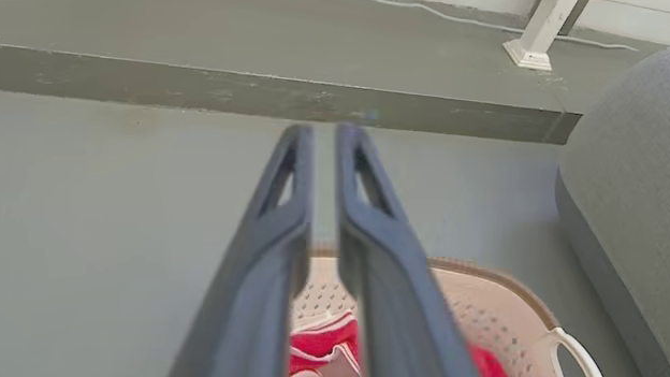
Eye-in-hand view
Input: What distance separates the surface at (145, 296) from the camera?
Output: roughly 554 mm
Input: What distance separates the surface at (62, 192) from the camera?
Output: roughly 604 mm
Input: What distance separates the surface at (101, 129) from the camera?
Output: roughly 682 mm
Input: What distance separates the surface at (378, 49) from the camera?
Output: roughly 865 mm
